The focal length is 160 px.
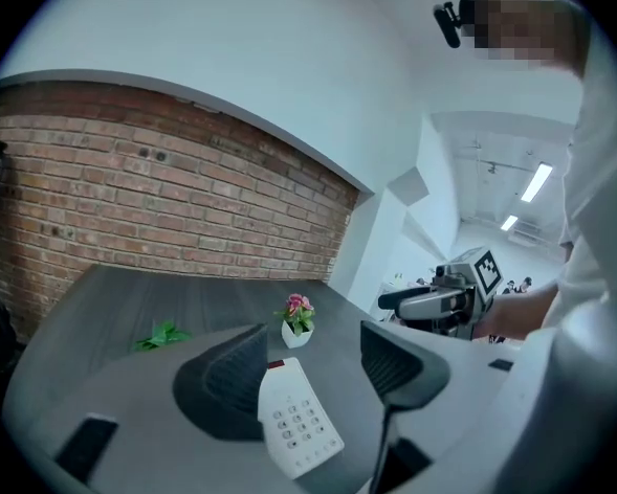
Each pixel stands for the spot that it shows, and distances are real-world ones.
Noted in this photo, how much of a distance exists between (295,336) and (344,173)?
0.767 meters

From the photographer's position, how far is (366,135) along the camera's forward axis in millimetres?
727

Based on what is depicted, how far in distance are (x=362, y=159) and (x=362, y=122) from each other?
0.205m

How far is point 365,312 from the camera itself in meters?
0.767

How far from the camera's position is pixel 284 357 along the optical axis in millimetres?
373

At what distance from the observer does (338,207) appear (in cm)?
96.1

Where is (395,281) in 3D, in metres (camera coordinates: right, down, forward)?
(1.051, 0.416, 1.743)

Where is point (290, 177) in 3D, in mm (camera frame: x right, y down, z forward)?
(-87, -338, 724)

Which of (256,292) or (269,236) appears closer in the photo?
(256,292)

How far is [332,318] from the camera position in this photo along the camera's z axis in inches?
25.04

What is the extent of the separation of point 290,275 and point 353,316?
41.4cm

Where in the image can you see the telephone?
[299,421]

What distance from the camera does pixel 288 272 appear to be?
89.2 cm

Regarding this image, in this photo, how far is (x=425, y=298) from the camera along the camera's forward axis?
166 mm

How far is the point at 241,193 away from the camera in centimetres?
62.1

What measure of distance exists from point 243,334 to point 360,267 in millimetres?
956

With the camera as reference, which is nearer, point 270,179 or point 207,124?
point 207,124

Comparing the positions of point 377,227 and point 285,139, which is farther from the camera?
point 377,227
